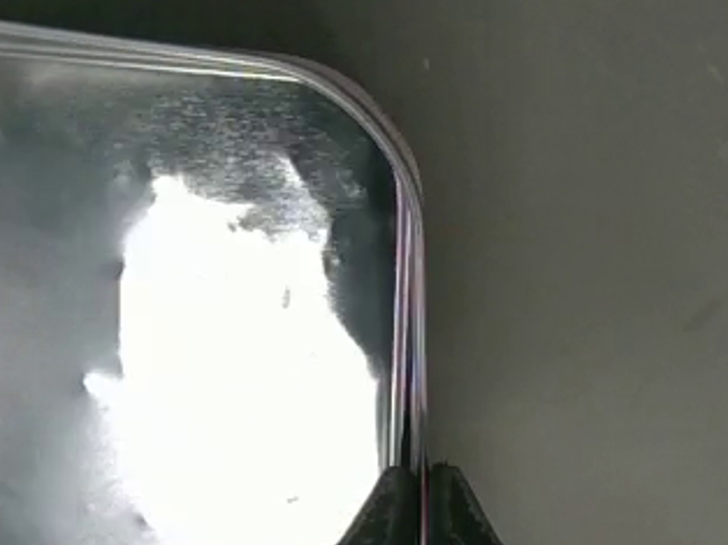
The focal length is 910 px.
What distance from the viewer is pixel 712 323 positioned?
0.15 meters

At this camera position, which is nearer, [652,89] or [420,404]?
[652,89]

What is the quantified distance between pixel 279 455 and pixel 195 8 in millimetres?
76

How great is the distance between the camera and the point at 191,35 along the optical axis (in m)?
0.14

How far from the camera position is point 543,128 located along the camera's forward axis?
0.454ft

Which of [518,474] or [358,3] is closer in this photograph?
[358,3]

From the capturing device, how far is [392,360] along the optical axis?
0.504ft

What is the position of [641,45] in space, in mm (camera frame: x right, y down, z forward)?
(40, -33, 132)

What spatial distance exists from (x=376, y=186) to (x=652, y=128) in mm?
43

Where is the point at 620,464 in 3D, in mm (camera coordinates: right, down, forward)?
(47, 35, 160)

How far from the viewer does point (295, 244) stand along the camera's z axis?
148 mm

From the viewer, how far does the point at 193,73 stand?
0.460 ft

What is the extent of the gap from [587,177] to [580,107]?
0.01 meters

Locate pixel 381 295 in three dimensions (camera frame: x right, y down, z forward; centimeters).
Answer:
(0.3, 0.4, 15.0)

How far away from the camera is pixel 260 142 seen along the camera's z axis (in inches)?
5.62

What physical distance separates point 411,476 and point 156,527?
0.06m

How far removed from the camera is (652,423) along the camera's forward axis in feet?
0.51

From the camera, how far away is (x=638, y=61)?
0.13 metres

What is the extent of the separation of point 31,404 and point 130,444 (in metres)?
0.02

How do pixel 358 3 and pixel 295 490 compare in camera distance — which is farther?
pixel 295 490

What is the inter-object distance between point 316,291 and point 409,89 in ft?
0.12
